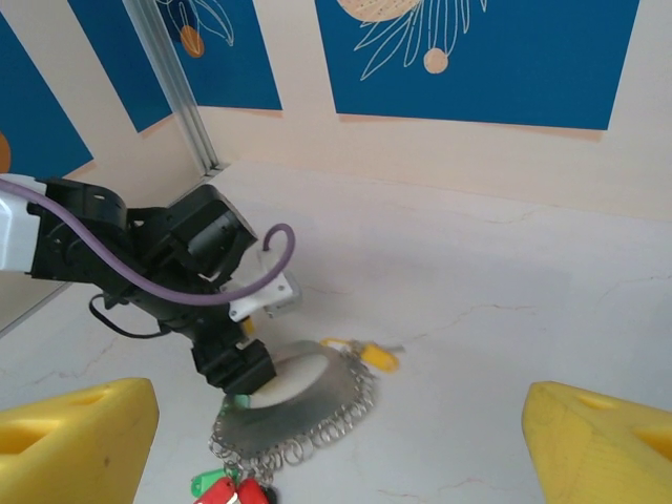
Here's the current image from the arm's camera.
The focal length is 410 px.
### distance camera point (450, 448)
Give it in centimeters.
about 39.2cm

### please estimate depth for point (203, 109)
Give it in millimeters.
about 928mm

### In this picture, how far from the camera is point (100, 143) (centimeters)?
about 80.6cm

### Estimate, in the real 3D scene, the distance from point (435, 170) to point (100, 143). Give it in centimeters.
about 64.5cm

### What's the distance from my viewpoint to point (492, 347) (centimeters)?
about 46.6cm

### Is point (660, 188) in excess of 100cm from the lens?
no

